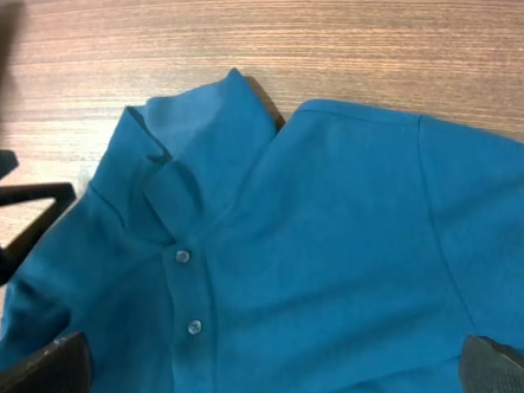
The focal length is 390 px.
- How far does the blue fabric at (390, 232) sit from the gripper fingertips, in mm? Return JSON.
- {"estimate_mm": 208}
